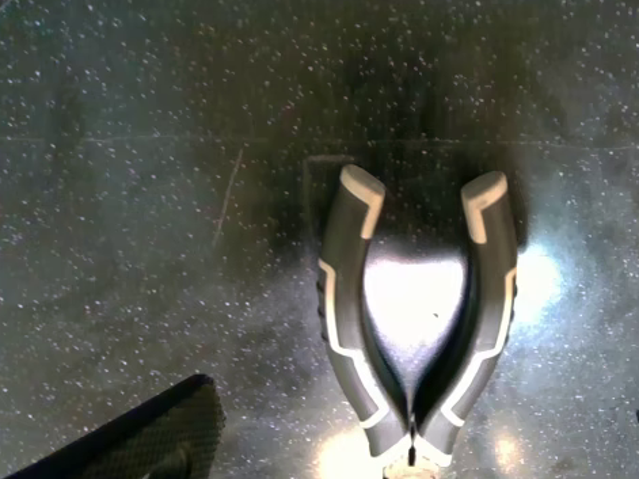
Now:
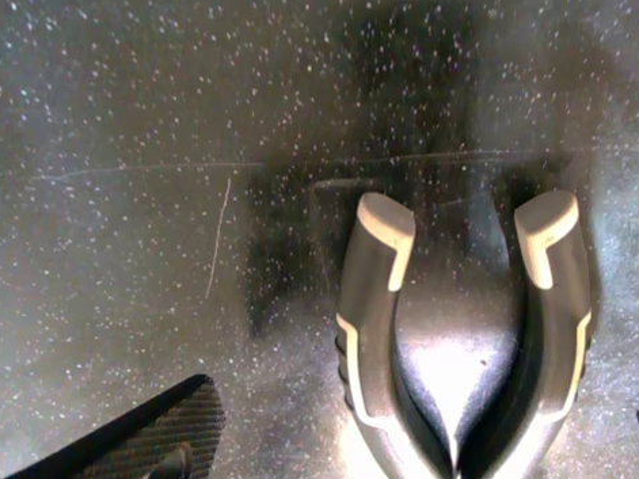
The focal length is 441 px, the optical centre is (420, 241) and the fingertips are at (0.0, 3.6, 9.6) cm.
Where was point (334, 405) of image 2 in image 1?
[311, 348]
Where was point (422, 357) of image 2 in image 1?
[385, 308]
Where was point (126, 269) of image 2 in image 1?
[149, 219]
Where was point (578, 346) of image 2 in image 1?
[507, 294]
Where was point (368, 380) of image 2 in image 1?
[341, 315]
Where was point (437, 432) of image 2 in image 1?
[396, 376]
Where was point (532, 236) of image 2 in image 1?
[471, 201]
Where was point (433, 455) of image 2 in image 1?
[392, 392]
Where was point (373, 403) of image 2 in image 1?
[345, 335]
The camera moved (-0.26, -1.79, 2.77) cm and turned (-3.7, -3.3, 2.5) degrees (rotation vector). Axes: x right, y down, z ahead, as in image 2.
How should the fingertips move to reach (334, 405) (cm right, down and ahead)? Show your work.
Match in image 1: (311, 348)
Lens distortion: small
Corrected for the turn = (311, 348) rotated by (3.7, 3.3, -2.5) degrees = (343, 321)
Disparity in y = 321 − 405 = -84 px
Pixels from centre = 321 − 241 = 80 px
Depth = (focal length × move down − pixels from centre × move ahead) / disparity = (441 × (-1.79) − 80 × 2.77) / (-84) = (-789.39 − 221.6) / (-84) = -1010.99 / (-84) = 12.0 cm
Right of the camera = (x − centre x) × depth / focal length = (334 − 420) × 12.0 / 441 = -2.3 cm
Down from the camera = (y − centre y) × depth / focal length = (405 − 241) × 12.0 / 441 = 4.5 cm
Offset = (right, down, depth) − fingertips = (-2.3, 4.5, 12.0) − (0.0, 3.6, 9.6) = (-2.3, 0.9, 2.4) cm
Between the fingers? no
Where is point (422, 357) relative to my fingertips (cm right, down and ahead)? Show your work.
Match in image 1: (385, 308)
Lens distortion: small
Corrected for the turn = (385, 308) rotated by (3.7, 3.3, -2.5) degrees = (413, 280)
Disparity in y = 280 − 357 = -77 px
Pixels from centre = 280 − 241 = 39 px
Depth = (focal length × move down − pixels from centre × move ahead) / disparity = (441 × (-1.79) − 39 × 2.77) / (-77) = (-789.39 − 108.03) / (-77) = -897.42 / (-77) = 11.7 cm
Right of the camera = (x − centre x) × depth / focal length = (422 − 420) × 11.7 / 441 = 0.1 cm
Down from the camera = (y − centre y) × depth / focal length = (357 − 241) × 11.7 / 441 = 3.1 cm
Offset = (right, down, depth) − fingertips = (0.1, 3.1, 11.7) − (0.0, 3.6, 9.6) = (0.1, -0.5, 2.1) cm
Between the fingers? no
